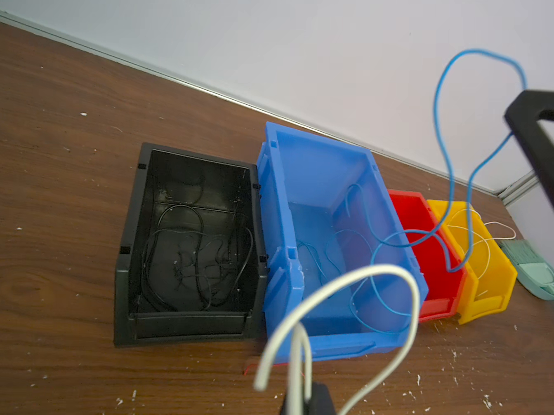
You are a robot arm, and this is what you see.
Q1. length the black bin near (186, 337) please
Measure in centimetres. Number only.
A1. 18.1

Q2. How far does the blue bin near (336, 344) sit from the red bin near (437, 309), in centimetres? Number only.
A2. 19.5

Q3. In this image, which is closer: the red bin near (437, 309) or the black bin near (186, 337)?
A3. black bin

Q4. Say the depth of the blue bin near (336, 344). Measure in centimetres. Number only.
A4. 27.6

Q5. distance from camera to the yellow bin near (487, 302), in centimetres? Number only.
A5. 43.2

